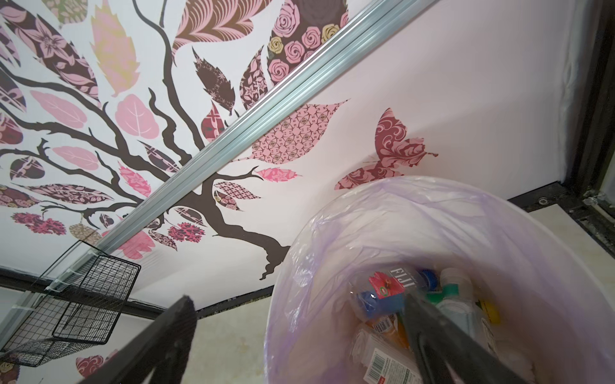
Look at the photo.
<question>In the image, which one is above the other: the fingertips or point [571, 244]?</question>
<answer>point [571, 244]</answer>
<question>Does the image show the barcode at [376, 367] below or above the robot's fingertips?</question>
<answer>below</answer>
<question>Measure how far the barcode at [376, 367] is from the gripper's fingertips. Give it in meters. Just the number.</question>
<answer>0.260</answer>
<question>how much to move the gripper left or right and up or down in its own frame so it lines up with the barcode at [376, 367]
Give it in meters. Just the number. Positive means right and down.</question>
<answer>(0.100, 0.226)</answer>
